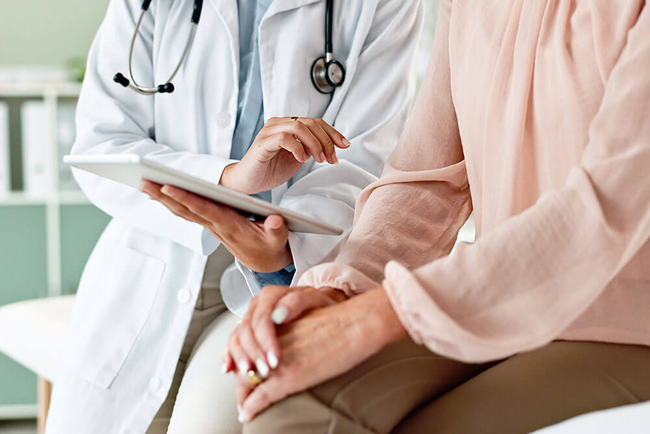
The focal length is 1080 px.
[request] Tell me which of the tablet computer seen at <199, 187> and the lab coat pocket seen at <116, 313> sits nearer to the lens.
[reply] The tablet computer.
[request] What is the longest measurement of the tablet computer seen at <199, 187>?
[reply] 226 mm.
